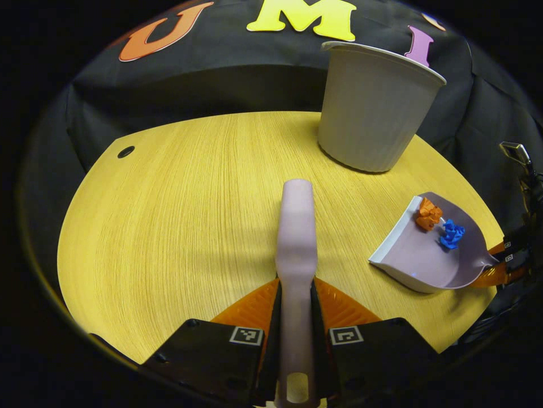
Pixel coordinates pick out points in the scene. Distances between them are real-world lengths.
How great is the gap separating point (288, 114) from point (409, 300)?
20.69 inches

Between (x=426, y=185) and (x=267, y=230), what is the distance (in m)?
0.341

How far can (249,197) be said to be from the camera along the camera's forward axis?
236 millimetres

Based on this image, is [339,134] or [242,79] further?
[242,79]

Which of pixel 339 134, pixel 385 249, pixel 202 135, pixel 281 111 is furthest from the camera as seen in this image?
pixel 281 111

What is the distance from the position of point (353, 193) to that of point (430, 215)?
129 millimetres

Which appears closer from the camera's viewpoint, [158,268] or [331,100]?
[158,268]

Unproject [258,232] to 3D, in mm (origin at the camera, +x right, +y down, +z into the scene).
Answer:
(-16, 37, 202)

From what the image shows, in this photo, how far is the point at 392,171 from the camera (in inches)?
11.65

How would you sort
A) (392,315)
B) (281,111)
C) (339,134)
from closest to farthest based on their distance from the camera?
1. (392,315)
2. (339,134)
3. (281,111)

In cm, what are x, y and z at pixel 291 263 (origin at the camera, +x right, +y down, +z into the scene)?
(1.3, 5.0, 12.5)

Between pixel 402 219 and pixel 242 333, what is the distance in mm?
260

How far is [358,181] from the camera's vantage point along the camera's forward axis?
26.9 centimetres

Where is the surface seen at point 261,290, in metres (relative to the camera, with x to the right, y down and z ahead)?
(-0.010, 0.071, 0.117)

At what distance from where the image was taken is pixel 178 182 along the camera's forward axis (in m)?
0.249

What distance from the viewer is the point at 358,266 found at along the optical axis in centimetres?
17.6

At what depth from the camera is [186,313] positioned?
0.135 m

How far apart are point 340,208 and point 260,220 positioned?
10.9 centimetres

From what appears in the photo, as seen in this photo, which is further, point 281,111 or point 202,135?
point 281,111

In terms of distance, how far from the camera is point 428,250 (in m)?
0.172

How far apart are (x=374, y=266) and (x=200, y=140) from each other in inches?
15.25

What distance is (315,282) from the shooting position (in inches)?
4.91

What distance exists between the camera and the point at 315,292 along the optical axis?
0.110 meters
